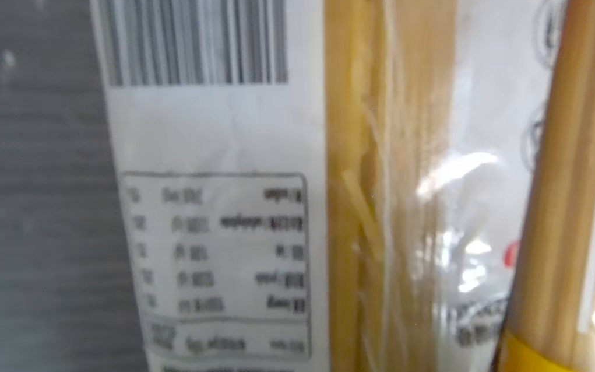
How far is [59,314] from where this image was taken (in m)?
0.088

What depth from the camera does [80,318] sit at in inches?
3.52

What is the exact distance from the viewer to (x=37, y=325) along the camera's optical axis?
8.8 cm

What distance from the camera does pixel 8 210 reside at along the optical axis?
8.0cm

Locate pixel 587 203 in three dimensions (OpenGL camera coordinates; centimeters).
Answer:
(6.3, -0.4, -8.1)

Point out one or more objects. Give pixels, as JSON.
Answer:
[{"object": "red-ended bag", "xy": [228, 206]}]

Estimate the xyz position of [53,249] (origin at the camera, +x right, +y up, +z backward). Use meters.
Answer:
(-0.050, -0.012, -0.084)

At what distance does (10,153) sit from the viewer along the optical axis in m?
0.078

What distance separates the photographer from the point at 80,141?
0.079 m

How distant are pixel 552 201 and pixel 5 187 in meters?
0.117

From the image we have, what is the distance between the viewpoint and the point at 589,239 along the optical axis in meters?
0.083

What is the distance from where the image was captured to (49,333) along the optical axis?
89 mm
